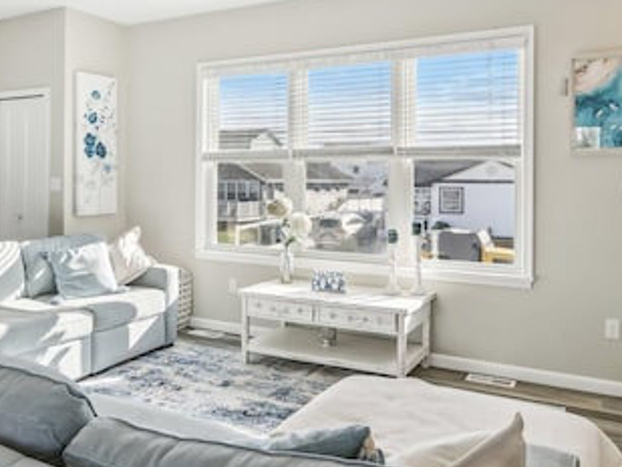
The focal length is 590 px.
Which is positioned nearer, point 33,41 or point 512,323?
point 512,323

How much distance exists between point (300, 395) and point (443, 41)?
246 centimetres

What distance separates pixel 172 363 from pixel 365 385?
206cm

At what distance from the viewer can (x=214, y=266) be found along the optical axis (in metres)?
4.87

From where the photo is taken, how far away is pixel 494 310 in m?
3.94

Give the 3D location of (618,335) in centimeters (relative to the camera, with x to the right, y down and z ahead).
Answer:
(179, 58, 363)

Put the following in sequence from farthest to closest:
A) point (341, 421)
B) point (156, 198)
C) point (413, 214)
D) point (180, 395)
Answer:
1. point (156, 198)
2. point (413, 214)
3. point (180, 395)
4. point (341, 421)

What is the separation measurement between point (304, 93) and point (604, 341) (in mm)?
2583

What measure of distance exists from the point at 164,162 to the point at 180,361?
178cm

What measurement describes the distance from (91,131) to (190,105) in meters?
0.85

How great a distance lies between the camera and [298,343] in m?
4.17

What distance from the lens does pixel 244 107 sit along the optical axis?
15.4ft

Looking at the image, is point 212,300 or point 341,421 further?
point 212,300

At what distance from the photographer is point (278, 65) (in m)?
4.47

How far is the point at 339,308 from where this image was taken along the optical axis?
3.83m

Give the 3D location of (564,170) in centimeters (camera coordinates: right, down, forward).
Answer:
(154, -40, 369)

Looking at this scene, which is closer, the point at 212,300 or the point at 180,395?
the point at 180,395

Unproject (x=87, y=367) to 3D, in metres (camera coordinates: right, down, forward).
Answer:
(-1.43, 0.84, 3.74)

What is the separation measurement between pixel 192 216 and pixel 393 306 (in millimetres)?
2033

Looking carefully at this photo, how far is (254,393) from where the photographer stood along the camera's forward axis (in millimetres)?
3574

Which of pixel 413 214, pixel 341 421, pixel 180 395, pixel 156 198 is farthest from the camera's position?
pixel 156 198

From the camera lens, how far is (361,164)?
4.33 metres

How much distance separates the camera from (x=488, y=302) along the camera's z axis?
3.95 metres
